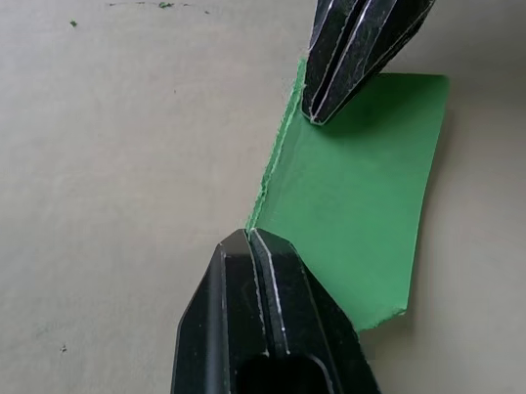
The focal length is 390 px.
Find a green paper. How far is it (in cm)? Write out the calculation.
Position in the image: (343, 184)
Edges: (263, 176), (420, 207)
Size in the image = √((420 - 263)² + (207 - 176)²) = 160 px
Actual size ≈ 4.6 cm
Distance from the camera = focal length × actual size / size in the image = 390 × 4.6 / 160 = 11.2 cm
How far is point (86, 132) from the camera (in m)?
0.12
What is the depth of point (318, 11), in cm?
11.2
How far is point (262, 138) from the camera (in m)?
0.12
